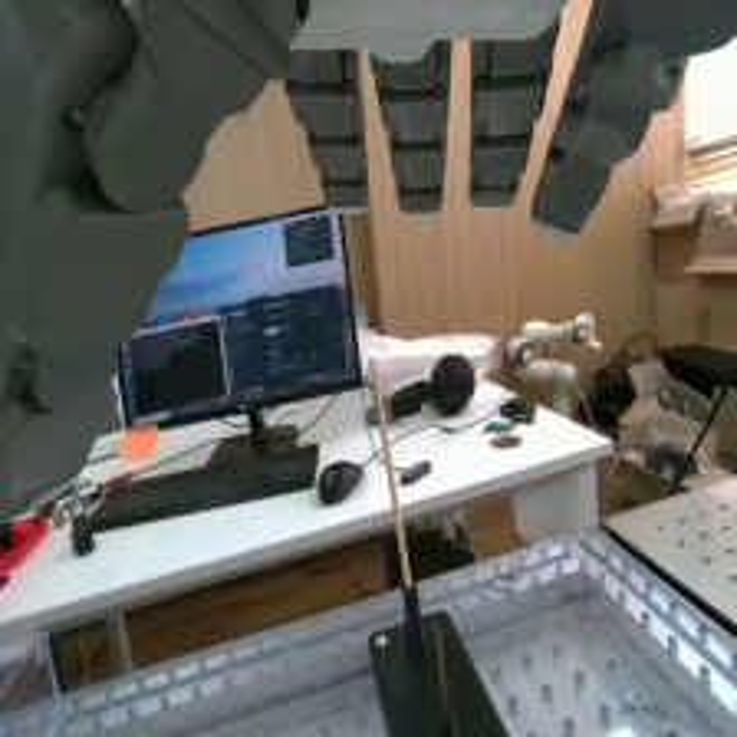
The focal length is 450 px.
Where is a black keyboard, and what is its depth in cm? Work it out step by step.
Location: (162, 498)
Edge pixels: (94, 512), (313, 467)
Span in the image = √((313 - 94)² + (512 - 467)²) = 224 px
Actual span ≈ 42.9 cm
Distance = focal length · actual span / span in the image = 450 · 42.9 / 224 = 86.2 cm
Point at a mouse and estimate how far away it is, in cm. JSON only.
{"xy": [337, 482], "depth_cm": 76.4}
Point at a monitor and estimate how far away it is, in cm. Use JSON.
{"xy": [254, 317], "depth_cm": 102.3}
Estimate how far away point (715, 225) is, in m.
2.693
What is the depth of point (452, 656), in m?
0.333
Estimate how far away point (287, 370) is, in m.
1.026
